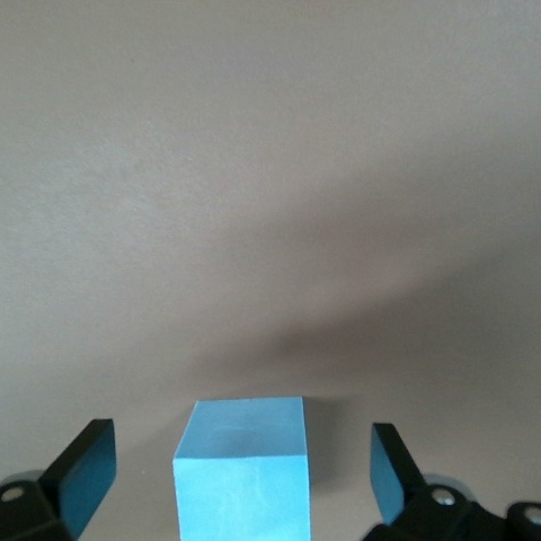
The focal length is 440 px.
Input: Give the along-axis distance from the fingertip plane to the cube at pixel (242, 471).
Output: 2.5 centimetres
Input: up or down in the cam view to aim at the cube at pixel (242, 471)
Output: down
